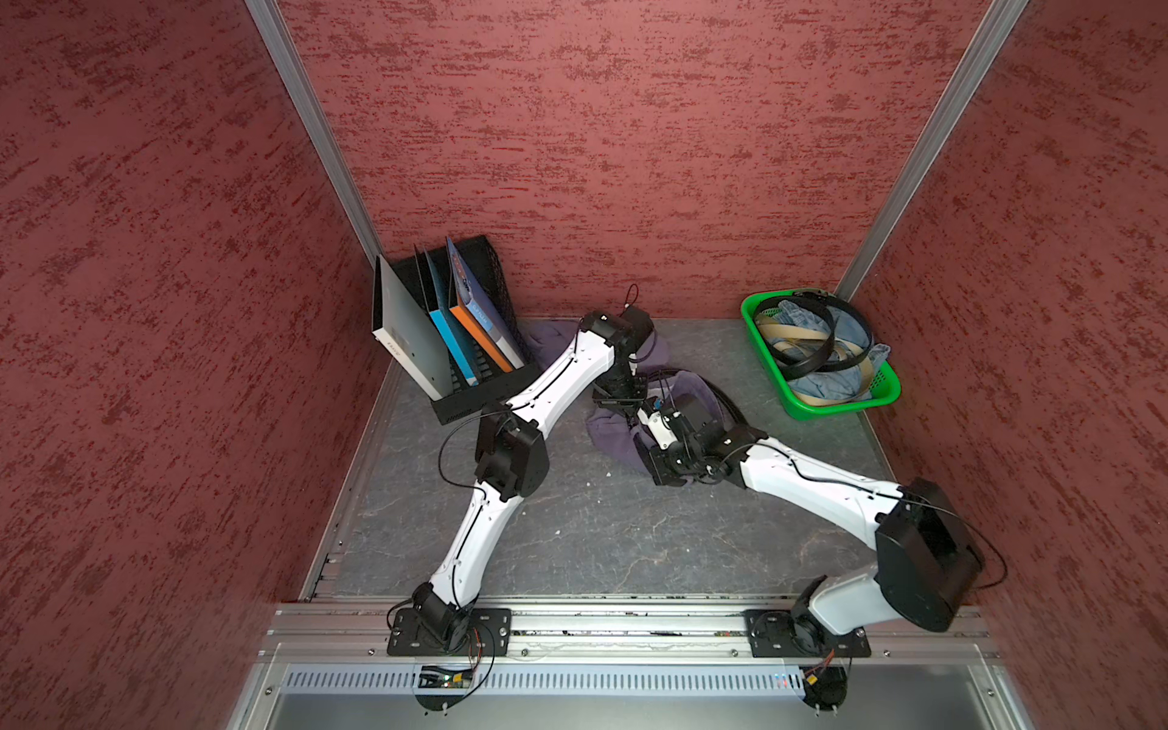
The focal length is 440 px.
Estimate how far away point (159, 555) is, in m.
0.563
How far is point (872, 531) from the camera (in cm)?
46.2
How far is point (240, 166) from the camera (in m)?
0.687
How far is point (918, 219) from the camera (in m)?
0.931
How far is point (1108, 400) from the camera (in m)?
0.586
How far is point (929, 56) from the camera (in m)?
0.775
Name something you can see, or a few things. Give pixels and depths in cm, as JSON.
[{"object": "tan woven belt", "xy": [769, 325], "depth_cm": 114.3}, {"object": "cyan folder", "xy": [438, 305], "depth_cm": 83.1}, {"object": "green plastic basket", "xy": [819, 357], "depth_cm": 97.7}, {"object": "blue white folder", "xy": [488, 303], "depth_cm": 112.7}, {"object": "black perforated file rack", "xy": [475, 339], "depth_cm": 91.4}, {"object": "orange folder", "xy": [472, 331], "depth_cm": 89.4}]
